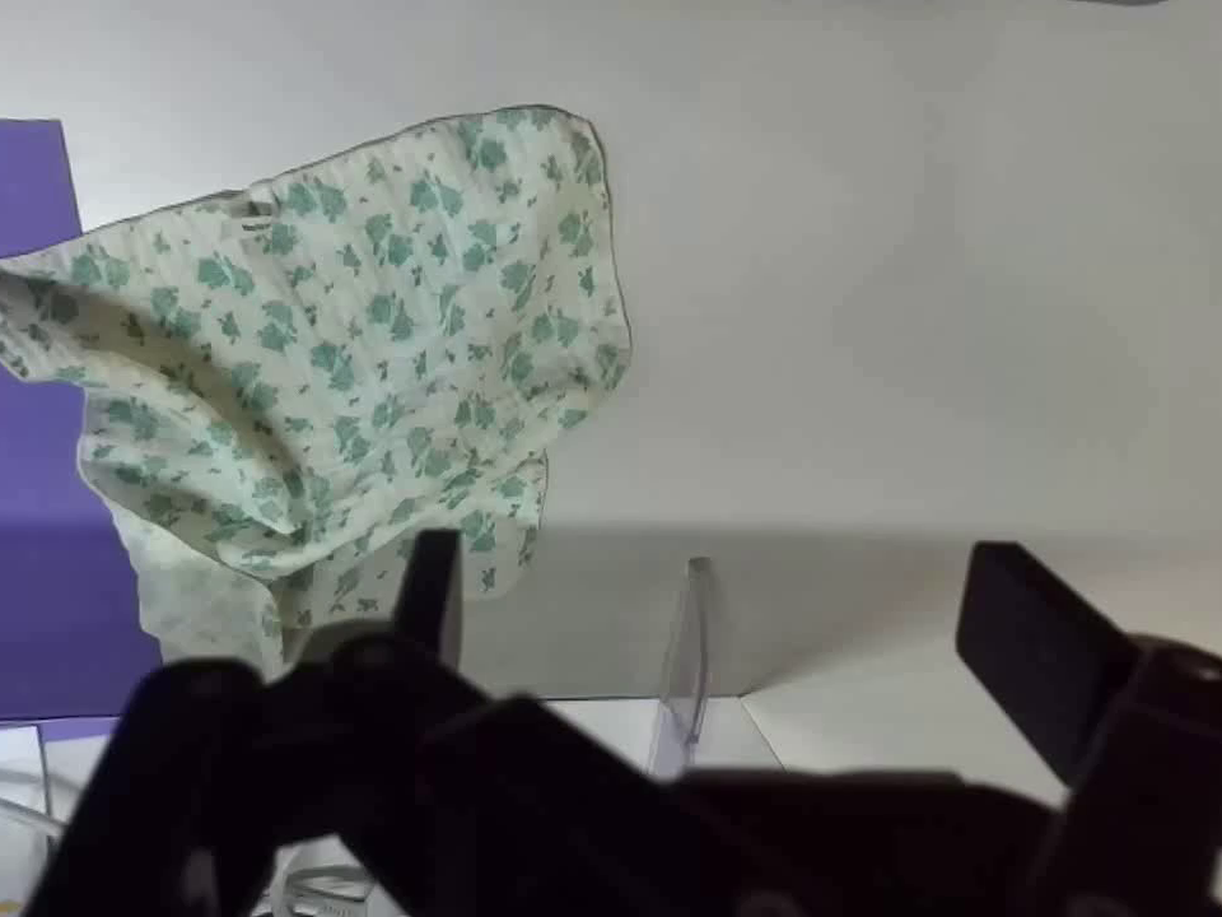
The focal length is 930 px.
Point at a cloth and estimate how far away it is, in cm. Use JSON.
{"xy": [386, 307], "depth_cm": 45.7}
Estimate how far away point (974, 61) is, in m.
0.47
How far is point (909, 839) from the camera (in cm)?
8.8
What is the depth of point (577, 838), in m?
0.08
